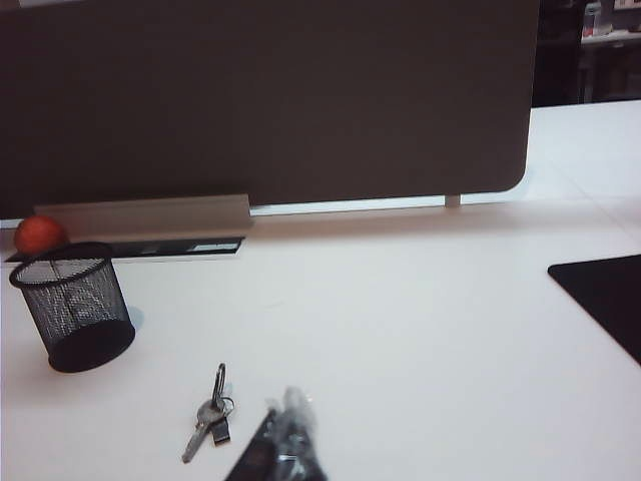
Question: For this image, determine the depth of the keys @ (209, 411). Reply in plain English.
Answer: That's 14.6 in.

Question: I'm wondering how far the black mat @ (602, 295) is from the keys @ (209, 411). Reply in plain English.
Answer: ~15.7 in

Question: I want to know how far the basket @ (75, 306) is from the camera. Reply in plain English.
Answer: I'd estimate 16.8 in.

Question: Depth to the black mat @ (602, 295), please. Reply in plain English.
Answer: It's about 18.5 in away.

Question: What depth does the camera see the spot at pixel (15, 331) at? Reply in plain English.
Answer: Estimated at 20.5 in.

Question: What's the depth of the spot at pixel (22, 415) in this frame? Reply in plain English.
Answer: Maybe 15.6 in.

Question: Distance of the spot at pixel (121, 460) from the lens? Reply in plain English.
Answer: About 13.5 in.

Question: Checking: how far is the spot at pixel (340, 308) from my camera right now? Reply in plain English.
Answer: The spot at pixel (340, 308) sits about 19.6 in away.

